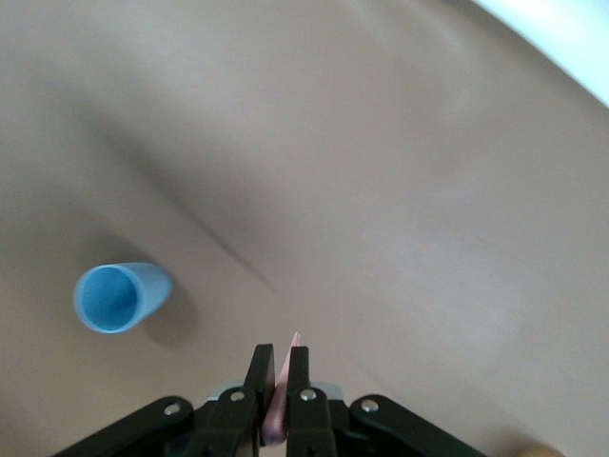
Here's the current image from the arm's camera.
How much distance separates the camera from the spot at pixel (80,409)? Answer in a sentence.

That's 533 mm.

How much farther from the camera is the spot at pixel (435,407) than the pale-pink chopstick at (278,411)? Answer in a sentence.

The spot at pixel (435,407) sits 368 mm further back.

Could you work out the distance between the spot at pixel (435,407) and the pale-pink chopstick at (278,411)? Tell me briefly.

Approximately 448 mm.

